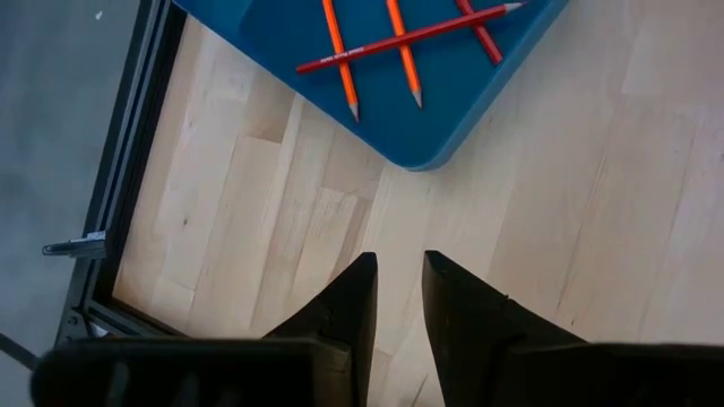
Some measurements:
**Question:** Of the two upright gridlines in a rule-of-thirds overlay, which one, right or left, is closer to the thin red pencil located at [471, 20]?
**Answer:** Right.

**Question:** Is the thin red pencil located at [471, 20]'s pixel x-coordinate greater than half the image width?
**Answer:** Yes.

